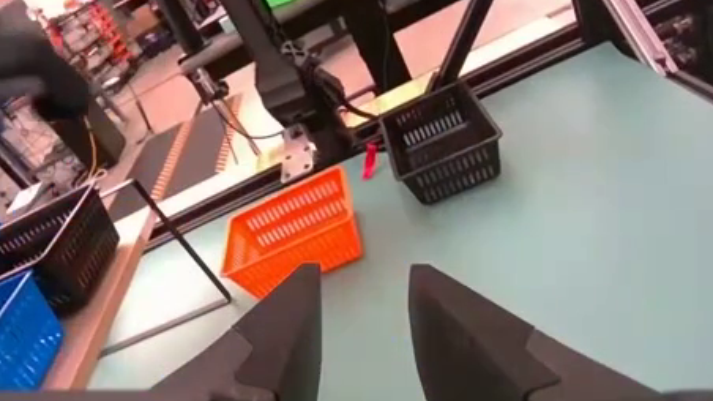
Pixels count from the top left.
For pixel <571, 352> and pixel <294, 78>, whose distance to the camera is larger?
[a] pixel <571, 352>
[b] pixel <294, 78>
[b]
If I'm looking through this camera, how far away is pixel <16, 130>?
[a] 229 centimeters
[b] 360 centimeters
[b]
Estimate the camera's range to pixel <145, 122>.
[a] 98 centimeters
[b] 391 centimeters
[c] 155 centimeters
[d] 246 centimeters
[b]
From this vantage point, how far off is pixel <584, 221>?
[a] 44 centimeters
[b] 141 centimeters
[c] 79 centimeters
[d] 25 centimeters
[a]
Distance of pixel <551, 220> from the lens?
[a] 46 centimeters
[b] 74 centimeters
[a]
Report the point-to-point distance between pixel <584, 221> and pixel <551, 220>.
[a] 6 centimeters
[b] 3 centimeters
[b]
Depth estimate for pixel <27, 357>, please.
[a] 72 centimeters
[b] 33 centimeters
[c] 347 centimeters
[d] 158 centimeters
[b]
